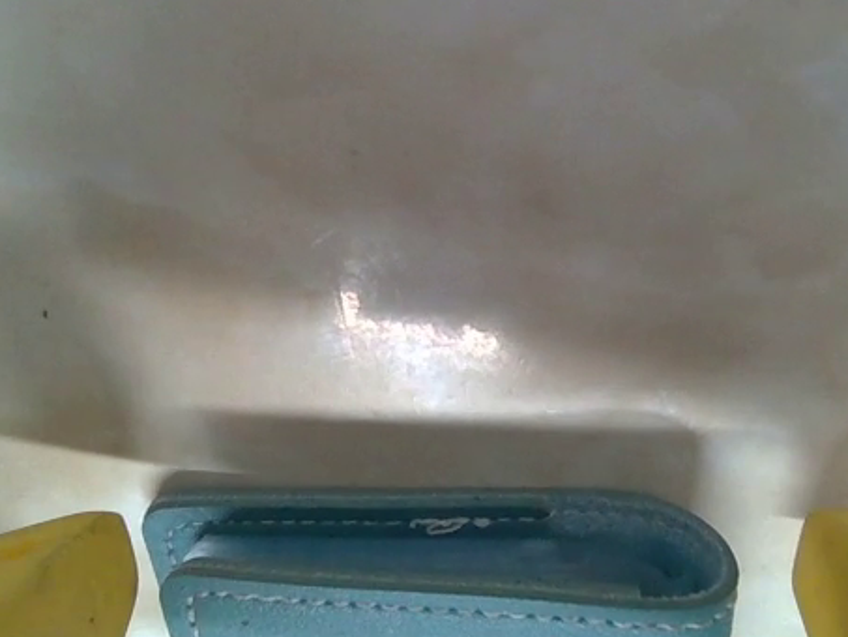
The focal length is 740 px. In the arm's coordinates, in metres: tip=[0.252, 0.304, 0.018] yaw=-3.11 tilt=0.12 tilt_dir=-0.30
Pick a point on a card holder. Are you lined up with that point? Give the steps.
Card holder: at (307, 598)
Going straight down, the gripper lands at: (465, 546)
Offset right in the picture ≈ -0.019 m
Offset up in the picture ≈ -0.003 m
Picture right, in the arm's axes = (cos(yaw), sin(yaw)) = (cos(-3.11), sin(-3.11)) = (-1.000, -0.032)
Picture up, in the arm's axes = (-sin(yaw), cos(yaw)) = (0.032, -1.000)
Move = offset right × picture right + offset up × picture up = -0.019 × (-1.000, -0.032) + (-0.003) × (0.032, -1.000) = (0.019, 0.004) m
Goal = tip + move = (0.252, 0.304) + (0.019, 0.004) = (0.271, 0.308) m
Length of the move = √(0.019² + 0.004²) = 0.019 m
Lined up (within 0.02 m)? 0.019 < 0.02, so yes
